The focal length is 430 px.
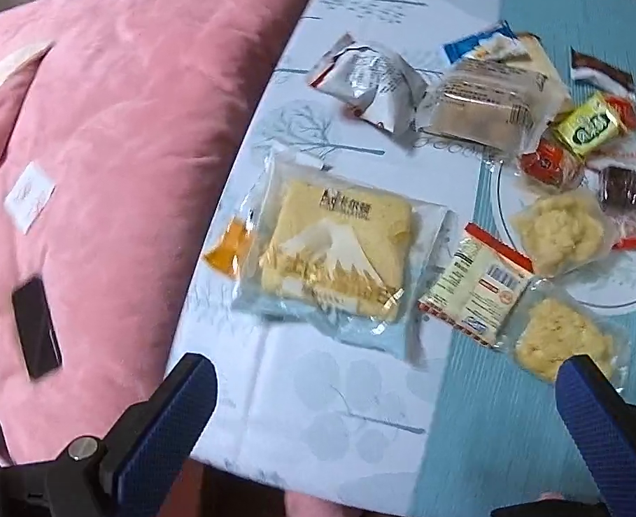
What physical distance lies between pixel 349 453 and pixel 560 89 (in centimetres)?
39.4

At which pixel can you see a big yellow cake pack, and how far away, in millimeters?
(339, 249), 326 millimeters

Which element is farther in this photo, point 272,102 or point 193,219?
point 193,219

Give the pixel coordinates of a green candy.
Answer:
[588, 126]

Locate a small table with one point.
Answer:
[343, 396]

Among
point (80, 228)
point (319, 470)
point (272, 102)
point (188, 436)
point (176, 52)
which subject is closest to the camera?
point (188, 436)

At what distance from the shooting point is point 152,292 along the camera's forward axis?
1.759 feet

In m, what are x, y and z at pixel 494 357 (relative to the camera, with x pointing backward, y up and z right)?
(-0.309, -0.078, 0.135)

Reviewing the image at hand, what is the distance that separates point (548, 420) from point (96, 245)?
576mm

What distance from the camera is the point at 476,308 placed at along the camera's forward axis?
1.017 feet

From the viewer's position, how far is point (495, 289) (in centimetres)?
31.3

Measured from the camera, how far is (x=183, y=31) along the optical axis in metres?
0.65

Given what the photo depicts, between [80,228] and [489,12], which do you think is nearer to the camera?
[489,12]

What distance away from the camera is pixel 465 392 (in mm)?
307

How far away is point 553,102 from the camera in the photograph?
32.2cm

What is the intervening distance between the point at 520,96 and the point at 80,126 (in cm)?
66.4

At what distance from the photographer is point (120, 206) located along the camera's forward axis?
1.846ft

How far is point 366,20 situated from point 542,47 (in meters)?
0.21

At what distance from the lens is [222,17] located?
0.65 metres

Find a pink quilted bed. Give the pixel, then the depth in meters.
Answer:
(105,130), 0.612 meters

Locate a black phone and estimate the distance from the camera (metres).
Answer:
[35,326], 0.545 metres

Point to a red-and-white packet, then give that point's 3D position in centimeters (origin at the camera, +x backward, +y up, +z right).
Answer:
[479, 284], at (-31.6, -2.1, 12.4)

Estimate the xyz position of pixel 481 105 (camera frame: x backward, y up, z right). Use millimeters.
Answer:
(-321, 126, 132)
